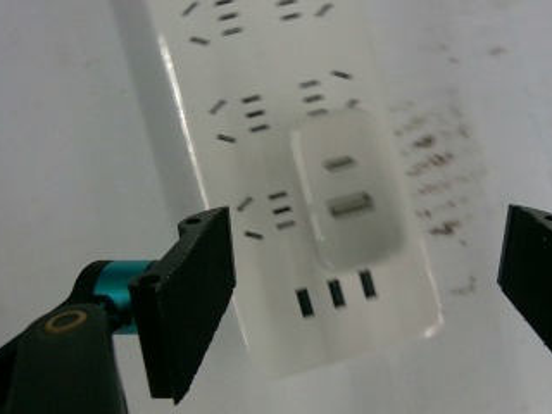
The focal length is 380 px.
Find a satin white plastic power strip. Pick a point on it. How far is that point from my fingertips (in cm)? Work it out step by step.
Where the fingertips would meet: pixel (356, 228), depth ≈ 11.2 cm
Satin white plastic power strip: pixel (288, 137), depth ≈ 15.8 cm
Ahead = object depth - fingertip depth = 15.8 - 11.2 = 4.6 cm
Right of the fingertips ≈ -2.5 cm
Down from the fingertips ≈ -3.6 cm
Straight-line distance = √(ahead² + right² + down²) = √(4.6² + (-2.5)² + (-3.6)²) = 6.4 cm
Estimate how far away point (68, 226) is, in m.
0.181
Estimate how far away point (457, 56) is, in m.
0.190
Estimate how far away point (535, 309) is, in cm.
8.8
